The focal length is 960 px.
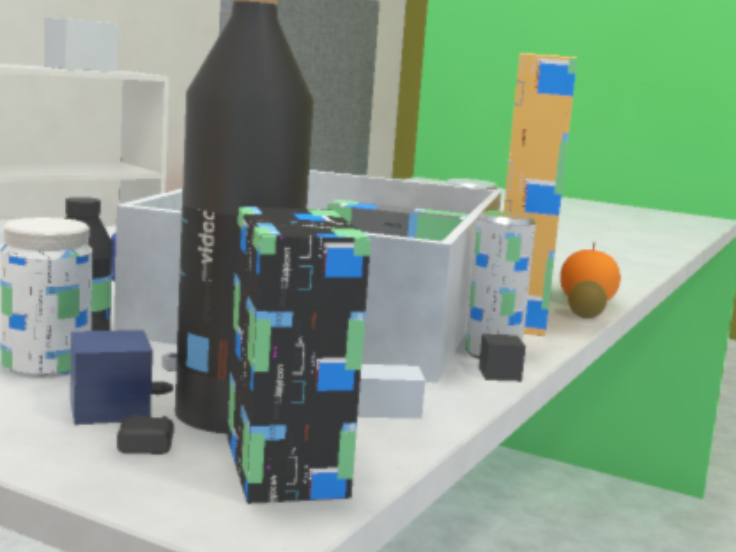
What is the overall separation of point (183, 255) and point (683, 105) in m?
1.547

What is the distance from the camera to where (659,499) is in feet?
6.748

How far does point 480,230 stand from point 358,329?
0.330 m

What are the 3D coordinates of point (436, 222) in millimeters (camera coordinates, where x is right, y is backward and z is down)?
(79, -1112, -63)

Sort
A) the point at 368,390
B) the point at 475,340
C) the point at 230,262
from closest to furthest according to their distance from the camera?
the point at 230,262, the point at 368,390, the point at 475,340

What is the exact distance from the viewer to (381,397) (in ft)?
2.367

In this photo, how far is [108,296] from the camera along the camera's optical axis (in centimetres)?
87.2

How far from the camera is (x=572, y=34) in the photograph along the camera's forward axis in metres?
2.047

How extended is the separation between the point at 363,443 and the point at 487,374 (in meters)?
0.189

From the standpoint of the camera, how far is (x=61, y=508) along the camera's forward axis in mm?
556

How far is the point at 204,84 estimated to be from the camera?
0.634 metres

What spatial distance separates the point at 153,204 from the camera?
903mm

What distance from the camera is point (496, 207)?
1123mm

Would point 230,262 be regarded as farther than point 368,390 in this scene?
No

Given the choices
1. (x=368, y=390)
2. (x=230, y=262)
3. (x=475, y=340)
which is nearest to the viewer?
(x=230, y=262)

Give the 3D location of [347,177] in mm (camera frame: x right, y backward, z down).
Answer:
(-26, -1202, -123)

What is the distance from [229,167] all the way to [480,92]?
5.286 ft

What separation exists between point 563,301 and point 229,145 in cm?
61.3

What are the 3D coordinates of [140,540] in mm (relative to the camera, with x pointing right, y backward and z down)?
(-124, -529, 144)

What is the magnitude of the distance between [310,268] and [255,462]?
12.0cm

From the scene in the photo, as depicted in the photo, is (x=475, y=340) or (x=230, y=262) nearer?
(x=230, y=262)

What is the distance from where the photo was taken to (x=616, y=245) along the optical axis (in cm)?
155.3
